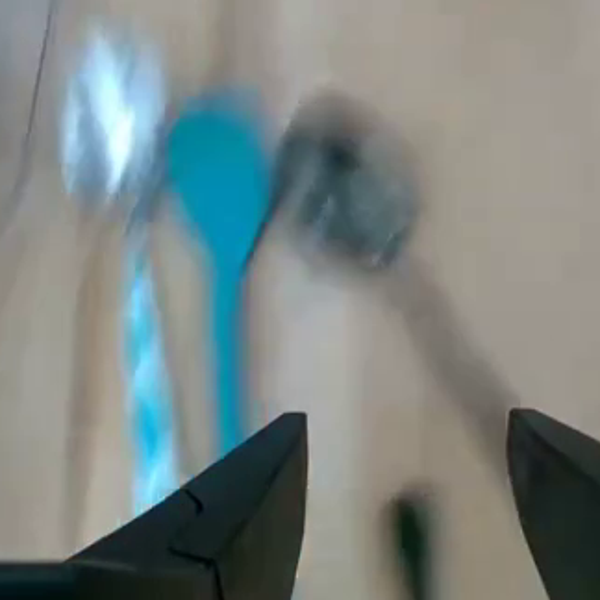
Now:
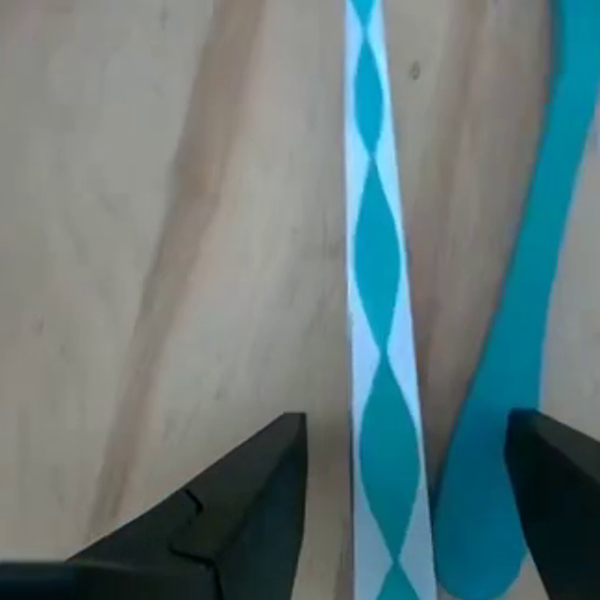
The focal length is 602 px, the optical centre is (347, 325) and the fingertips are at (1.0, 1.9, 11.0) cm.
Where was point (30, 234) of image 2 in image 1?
[18, 457]
